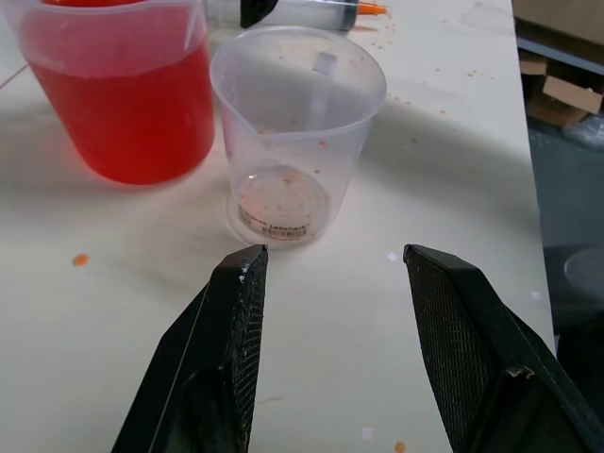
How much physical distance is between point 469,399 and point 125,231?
193 mm

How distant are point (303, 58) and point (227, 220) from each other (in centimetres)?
9.8

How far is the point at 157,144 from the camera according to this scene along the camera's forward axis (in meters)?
0.199

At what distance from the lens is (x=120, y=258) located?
0.198 metres

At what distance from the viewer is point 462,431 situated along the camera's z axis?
69 mm

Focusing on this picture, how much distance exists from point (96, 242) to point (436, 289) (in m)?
0.185

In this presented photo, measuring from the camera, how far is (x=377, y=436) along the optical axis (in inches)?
6.29

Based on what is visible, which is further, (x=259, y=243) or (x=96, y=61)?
(x=259, y=243)

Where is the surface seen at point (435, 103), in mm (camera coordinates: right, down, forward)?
(110, -102, 302)

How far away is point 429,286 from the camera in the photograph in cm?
8.6

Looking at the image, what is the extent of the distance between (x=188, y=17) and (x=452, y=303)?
159mm

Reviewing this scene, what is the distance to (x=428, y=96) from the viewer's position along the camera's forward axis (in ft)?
1.004

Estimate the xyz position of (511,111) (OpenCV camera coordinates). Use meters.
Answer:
(0.177, -0.098, 0.309)

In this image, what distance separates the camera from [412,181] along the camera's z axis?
0.250 metres

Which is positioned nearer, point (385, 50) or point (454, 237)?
point (454, 237)

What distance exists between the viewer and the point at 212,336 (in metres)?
0.064

